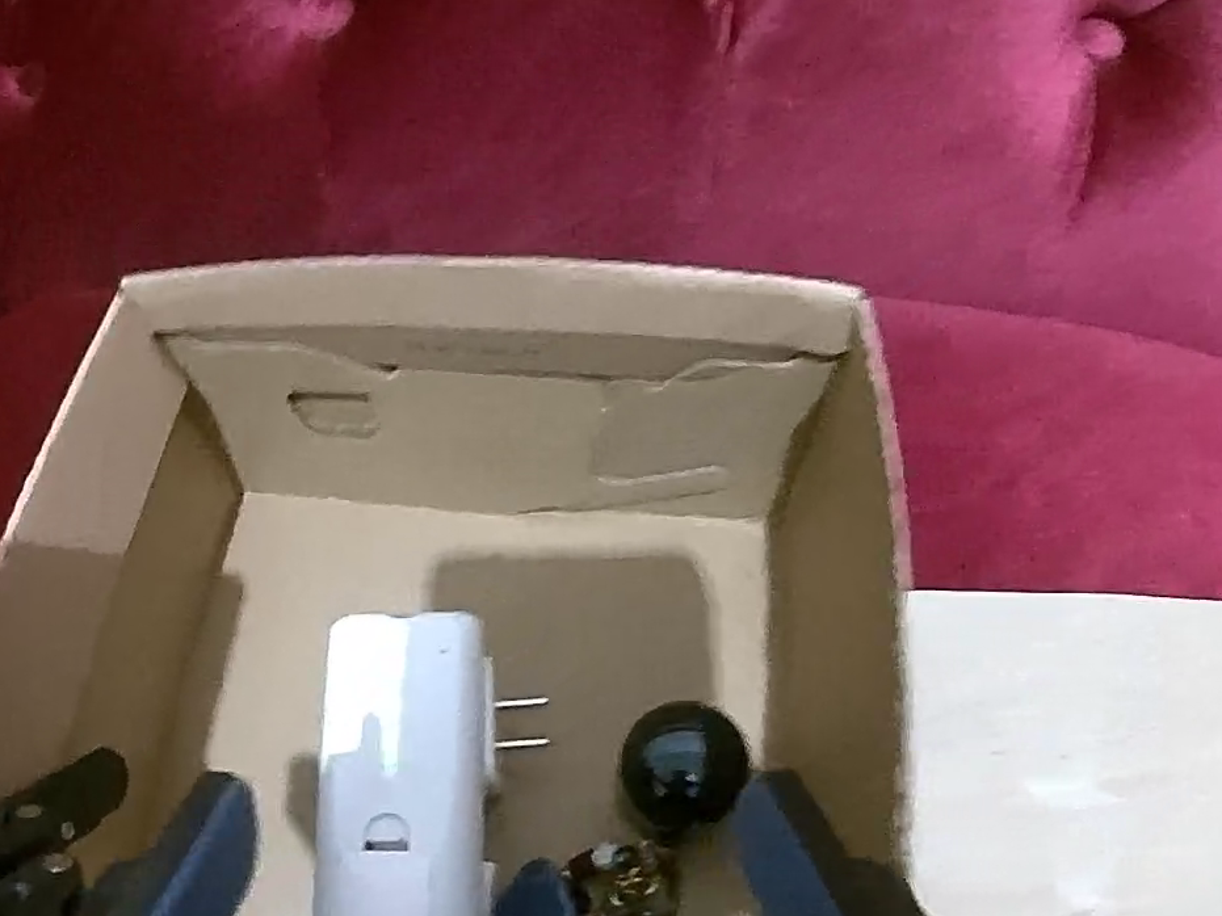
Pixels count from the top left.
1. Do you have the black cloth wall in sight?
no
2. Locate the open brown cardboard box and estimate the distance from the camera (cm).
column 873, row 579, 16.2 cm
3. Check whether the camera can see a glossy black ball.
yes
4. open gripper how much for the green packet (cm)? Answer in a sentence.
There isn't a green packet in this view.
